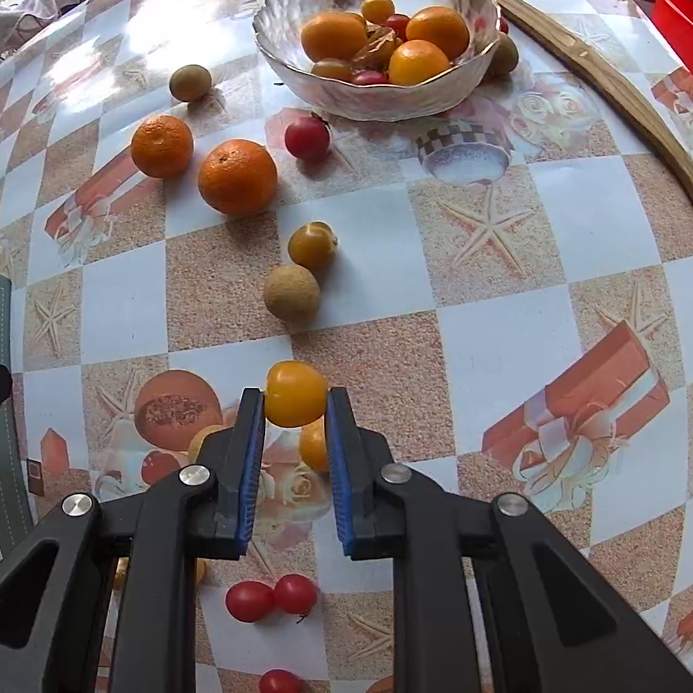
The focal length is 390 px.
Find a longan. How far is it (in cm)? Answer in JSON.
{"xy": [293, 293], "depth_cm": 15.6}
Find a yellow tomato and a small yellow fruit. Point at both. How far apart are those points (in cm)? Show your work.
Yellow tomato: pixel (296, 394), depth ≈ 11.4 cm
Small yellow fruit: pixel (313, 245), depth ≈ 16.2 cm
Difference across the image ≈ 5.2 cm
Depth difference = 16.2 - 11.4 = 4.8 cm
Straight-line distance = √(difference across the image² + depth difference²) = √(5.2² + 4.8²) = 7.1 cm
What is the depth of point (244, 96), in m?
0.215
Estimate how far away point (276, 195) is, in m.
0.192
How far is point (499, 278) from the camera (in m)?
0.154
